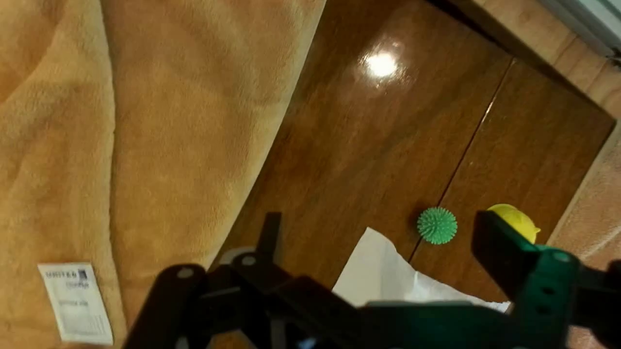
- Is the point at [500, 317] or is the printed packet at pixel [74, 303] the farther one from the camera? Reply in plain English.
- Out of the point at [500, 317] and the printed packet at pixel [74, 303], the one further from the camera is the printed packet at pixel [74, 303].
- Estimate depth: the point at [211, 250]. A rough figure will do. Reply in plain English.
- The distance from the camera to the point at [211, 250] comes out to 0.35 meters.
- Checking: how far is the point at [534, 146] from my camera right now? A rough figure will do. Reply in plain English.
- Seen from the camera, the point at [534, 146] lies at a depth of 0.39 meters.
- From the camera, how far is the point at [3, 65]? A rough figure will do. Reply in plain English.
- The range from the camera to the point at [3, 65] is 0.30 meters.
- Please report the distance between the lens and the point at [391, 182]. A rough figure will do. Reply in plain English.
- The point at [391, 182] has a depth from the camera of 0.38 meters.
